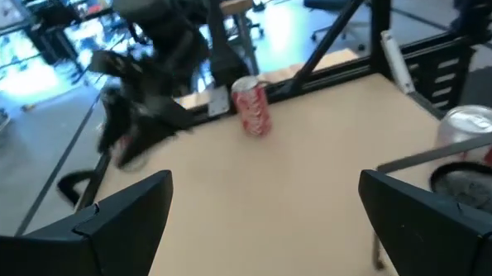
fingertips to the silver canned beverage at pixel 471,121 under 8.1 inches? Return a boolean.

False

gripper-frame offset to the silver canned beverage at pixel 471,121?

10.6 inches right / 1.5 inches down / 8.5 inches forward

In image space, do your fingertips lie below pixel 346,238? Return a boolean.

False

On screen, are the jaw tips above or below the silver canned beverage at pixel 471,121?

Below

